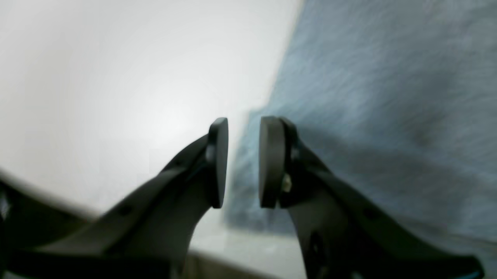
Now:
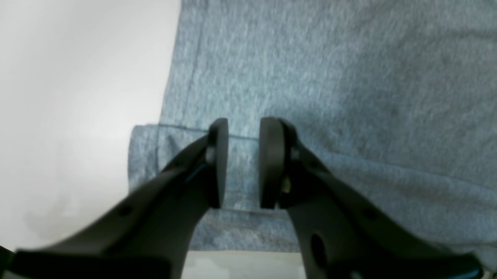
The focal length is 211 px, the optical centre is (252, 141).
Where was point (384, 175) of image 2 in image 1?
[487, 174]
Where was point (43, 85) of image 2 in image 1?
[166, 64]
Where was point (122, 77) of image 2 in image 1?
[232, 60]
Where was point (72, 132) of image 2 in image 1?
[184, 106]
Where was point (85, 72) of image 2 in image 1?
[201, 54]
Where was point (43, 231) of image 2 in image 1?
hidden
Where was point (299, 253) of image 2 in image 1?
hidden
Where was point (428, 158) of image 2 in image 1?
out of view
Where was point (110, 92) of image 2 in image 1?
[220, 73]
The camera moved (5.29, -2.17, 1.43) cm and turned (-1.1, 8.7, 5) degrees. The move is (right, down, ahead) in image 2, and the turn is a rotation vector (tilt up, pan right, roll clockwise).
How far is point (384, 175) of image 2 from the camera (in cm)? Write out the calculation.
Match in image 1: (487, 174)
Lens distortion: too large to triangulate
Depth by eye ≈ 18.7 cm
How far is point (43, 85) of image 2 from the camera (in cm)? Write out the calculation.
Match in image 1: (166, 64)
Lens distortion: small
Without the rotation = (166, 64) rotated by (1.1, -8.7, -5) degrees = (118, 63)
Disparity in x = 118 − 43 = 75 px
Pixels from centre = 118 − 252 = -134 px
Depth = (focal length × move right − pixels from centre × move ahead) ÷ disparity = (211 × 5.29 − (-134) × 1.43) ÷ 75 = (1116.19 − (-191.62)) ÷ 75 = 1307.81 ÷ 75 = 17.4 cm
